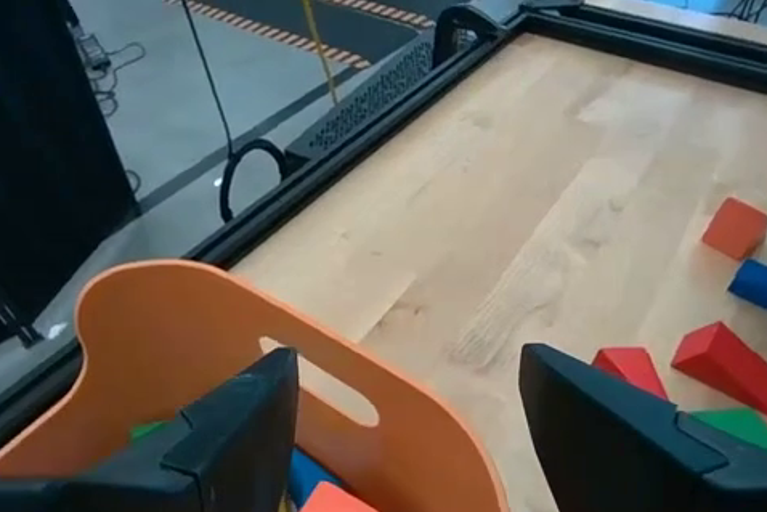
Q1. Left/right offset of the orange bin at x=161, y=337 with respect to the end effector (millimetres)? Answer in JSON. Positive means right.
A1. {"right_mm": -98}

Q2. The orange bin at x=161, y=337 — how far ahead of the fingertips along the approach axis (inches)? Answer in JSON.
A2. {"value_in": 4.4}

